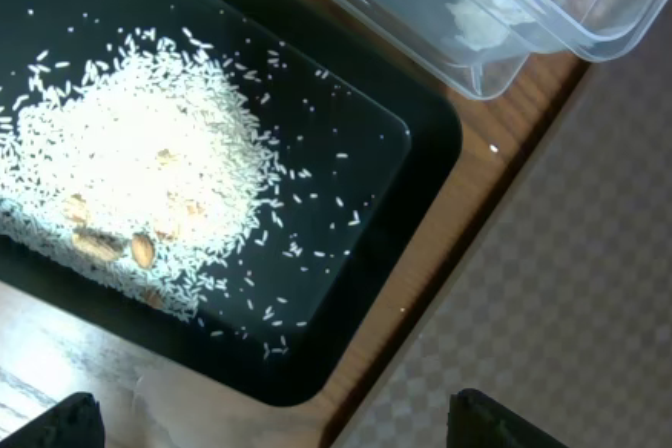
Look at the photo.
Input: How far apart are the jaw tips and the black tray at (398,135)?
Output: About 0.235 metres.
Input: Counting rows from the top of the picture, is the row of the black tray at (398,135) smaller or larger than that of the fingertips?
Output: Smaller.
